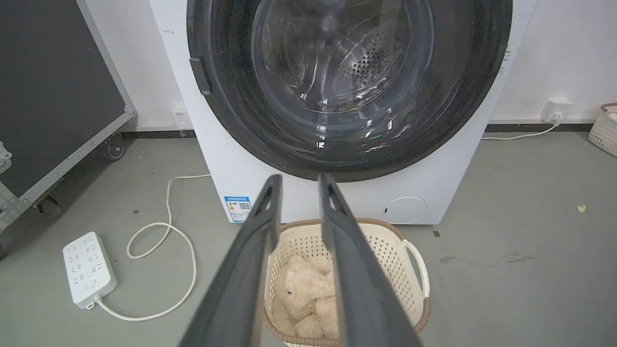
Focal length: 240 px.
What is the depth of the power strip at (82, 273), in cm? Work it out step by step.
Actual size ≈ 11.2 cm
Edges: (67, 279), (110, 263)
Size in the image = √((110 - 67)² + (279 - 263)²) = 46 px
Depth = focal length × actual size / size in the image = 240 × 11.2 / 46 = 58.4 cm
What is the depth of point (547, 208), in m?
0.71
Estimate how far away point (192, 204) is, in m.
0.82
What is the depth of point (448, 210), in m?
0.74
